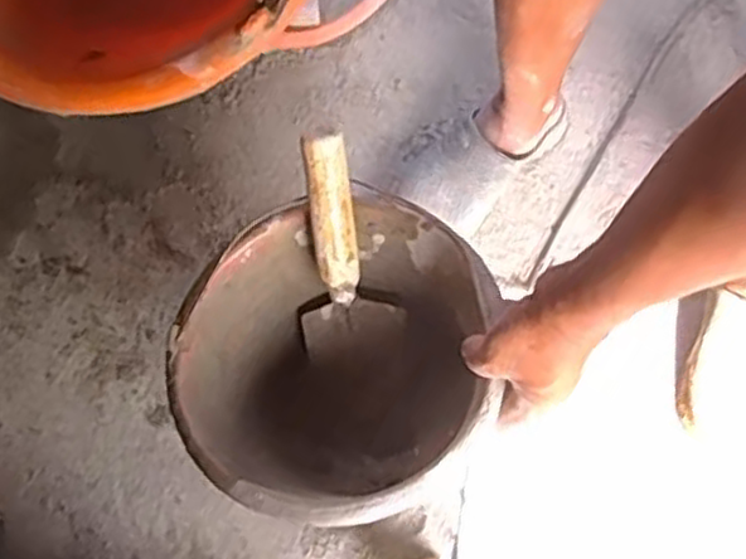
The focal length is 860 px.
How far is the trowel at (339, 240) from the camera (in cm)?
69.6
